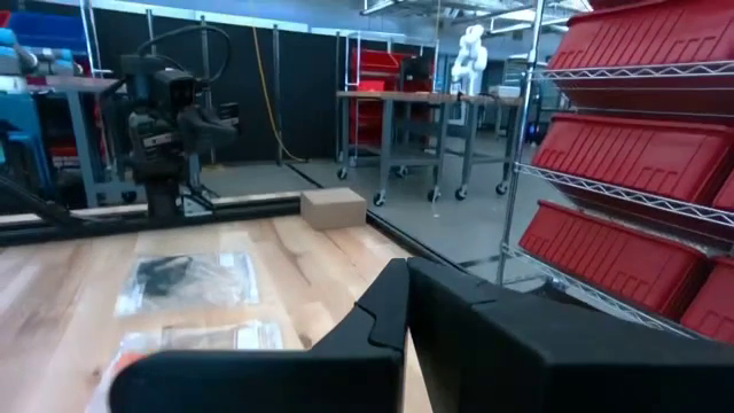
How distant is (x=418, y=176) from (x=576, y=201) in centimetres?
307.4

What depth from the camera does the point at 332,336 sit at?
0.062 meters

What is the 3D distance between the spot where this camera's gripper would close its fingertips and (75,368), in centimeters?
38.2

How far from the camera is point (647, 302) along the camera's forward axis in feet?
3.500

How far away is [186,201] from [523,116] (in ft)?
3.883

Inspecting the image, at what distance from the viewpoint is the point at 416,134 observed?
4.218 metres

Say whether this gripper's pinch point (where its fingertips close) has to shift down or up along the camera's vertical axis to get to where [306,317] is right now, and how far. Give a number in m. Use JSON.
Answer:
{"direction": "down", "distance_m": 0.106}

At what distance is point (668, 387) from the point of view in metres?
0.035

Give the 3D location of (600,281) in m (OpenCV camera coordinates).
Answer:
(0.746, 0.234, 1.192)

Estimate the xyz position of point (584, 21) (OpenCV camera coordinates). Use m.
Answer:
(0.719, -0.630, 1.231)

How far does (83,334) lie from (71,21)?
321.2cm

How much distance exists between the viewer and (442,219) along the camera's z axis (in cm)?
305.1

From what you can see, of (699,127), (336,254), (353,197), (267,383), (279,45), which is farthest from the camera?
(279,45)

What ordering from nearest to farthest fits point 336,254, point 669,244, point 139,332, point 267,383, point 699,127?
point 267,383 < point 139,332 < point 336,254 < point 699,127 < point 669,244

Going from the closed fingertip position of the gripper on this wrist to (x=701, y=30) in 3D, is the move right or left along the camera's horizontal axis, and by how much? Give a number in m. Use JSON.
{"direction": "right", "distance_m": 0.822}

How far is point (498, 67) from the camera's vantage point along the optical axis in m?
4.443

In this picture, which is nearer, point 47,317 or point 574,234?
point 47,317

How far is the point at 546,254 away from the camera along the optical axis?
1.380m

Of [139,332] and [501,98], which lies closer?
[139,332]

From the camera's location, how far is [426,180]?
13.788ft

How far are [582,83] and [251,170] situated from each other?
3363 millimetres

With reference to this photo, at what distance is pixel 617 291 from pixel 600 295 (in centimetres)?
5.3

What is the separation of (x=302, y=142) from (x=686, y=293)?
3.871 m

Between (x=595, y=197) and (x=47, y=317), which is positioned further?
(x=595, y=197)

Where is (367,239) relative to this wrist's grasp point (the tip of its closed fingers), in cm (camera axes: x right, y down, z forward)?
(-1.4, 3.5, 55.5)

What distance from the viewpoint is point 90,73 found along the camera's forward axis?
2706mm

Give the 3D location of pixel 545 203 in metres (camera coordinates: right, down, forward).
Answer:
(0.690, -0.022, 1.454)
